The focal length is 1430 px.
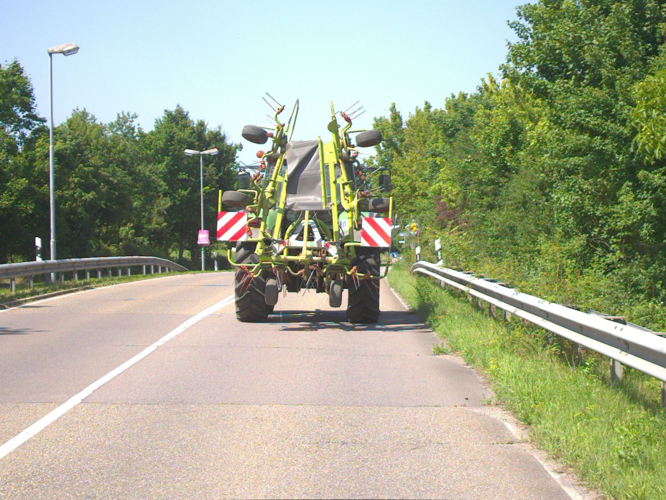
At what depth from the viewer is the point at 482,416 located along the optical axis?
38.7ft

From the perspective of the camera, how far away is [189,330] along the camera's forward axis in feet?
68.7

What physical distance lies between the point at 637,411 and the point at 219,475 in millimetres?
3734

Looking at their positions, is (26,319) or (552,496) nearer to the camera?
(552,496)

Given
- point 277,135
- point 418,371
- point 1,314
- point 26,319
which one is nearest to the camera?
point 418,371

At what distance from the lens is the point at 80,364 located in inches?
623

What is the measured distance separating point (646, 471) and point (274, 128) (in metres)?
13.4

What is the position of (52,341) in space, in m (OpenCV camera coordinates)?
(-3.73, 1.21, 19.00)

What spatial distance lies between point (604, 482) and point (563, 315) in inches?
220

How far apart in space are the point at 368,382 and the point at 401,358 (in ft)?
9.29

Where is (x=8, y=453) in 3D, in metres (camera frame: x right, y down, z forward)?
(-2.17, 1.35, 9.52)

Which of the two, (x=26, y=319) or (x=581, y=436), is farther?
(x=26, y=319)

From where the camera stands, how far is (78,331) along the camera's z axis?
20.6m

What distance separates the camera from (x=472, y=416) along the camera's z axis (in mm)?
11779

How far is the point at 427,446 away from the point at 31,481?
2957 millimetres

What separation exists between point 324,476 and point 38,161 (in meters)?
50.1

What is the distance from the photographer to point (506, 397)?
12280 millimetres

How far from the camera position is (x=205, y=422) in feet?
36.9

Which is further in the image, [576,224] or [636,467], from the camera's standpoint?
[576,224]

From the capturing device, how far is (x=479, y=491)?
8.39 metres

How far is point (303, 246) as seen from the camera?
20654 mm

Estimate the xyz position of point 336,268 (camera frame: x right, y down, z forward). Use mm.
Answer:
(52, 288, 22623)

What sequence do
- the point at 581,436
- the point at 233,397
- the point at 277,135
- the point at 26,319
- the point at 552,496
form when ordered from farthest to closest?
the point at 26,319 > the point at 277,135 > the point at 233,397 > the point at 581,436 > the point at 552,496
